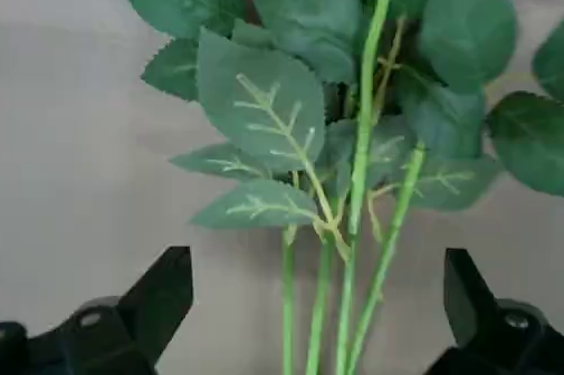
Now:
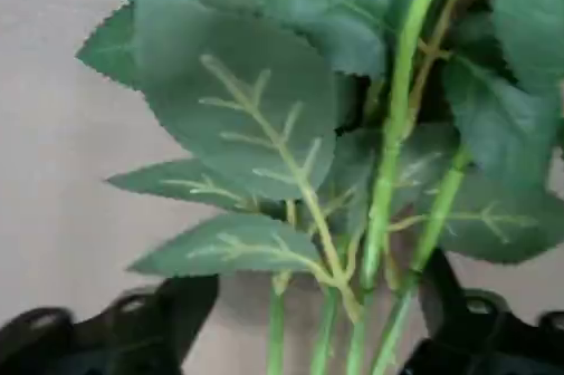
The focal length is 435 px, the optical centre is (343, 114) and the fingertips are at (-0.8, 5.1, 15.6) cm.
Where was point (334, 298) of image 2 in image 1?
[329, 243]
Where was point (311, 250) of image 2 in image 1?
[312, 205]
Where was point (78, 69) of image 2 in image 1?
[139, 86]
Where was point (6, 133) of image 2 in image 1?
[88, 133]
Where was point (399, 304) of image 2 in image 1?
[385, 250]
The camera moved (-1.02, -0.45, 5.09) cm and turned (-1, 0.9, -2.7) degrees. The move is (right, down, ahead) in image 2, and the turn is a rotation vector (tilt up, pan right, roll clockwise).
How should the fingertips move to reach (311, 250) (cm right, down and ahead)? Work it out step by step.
In image 1: (312, 205)
Lens distortion: small
Without the rotation = (312, 205) rotated by (1, -0.9, 2.7) degrees = (301, 196)
Parallax in y = 196 - 250 = -54 px
Pixels from centre = 196 - 114 = 82 px
Depth = (focal length · move down - pixels from centre · move ahead) / parallax = (435 · (-0.45) - 82 · 5.09) / (-54) = (-195.75 - 417.38) / (-54) = -613.13 / (-54) = 11.4 cm
Right of the camera = (x - centre x) · depth / focal length = (311 - 343) · 11.4 / 435 = -0.8 cm
Down from the camera = (y - centre y) · depth / focal length = (250 - 114) · 11.4 / 435 = 3.6 cm
From the fingertips = (right, down, depth) - fingertips = (-0.8, 3.6, 11.4) - (-0.8, 5.1, 15.6) = (0.0, -1.5, -4.2) cm
Between the fingers? no
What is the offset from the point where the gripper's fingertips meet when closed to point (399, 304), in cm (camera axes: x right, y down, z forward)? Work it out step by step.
In image 1: (385, 250)
Lens distortion: small
Without the rotation = (385, 250) rotated by (1, -0.9, 2.7) degrees = (372, 243)
Parallax in y = 243 - 304 = -61 px
Pixels from centre = 243 - 114 = 129 px
Depth = (focal length · move down - pixels from centre · move ahead) / parallax = (435 · (-0.45) - 129 · 5.09) / (-61) = (-195.75 - 656.61) / (-61) = -852.36 / (-61) = 14.0 cm
Right of the camera = (x - centre x) · depth / focal length = (399 - 343) · 14.0 / 435 = 1.8 cm
Down from the camera = (y - centre y) · depth / focal length = (304 - 114) · 14.0 / 435 = 6.1 cm
From the fingertips = (right, down, depth) - fingertips = (1.8, 6.1, 14.0) - (-0.8, 5.1, 15.6) = (2.6, 1.0, -1.6) cm
Between the fingers? maybe
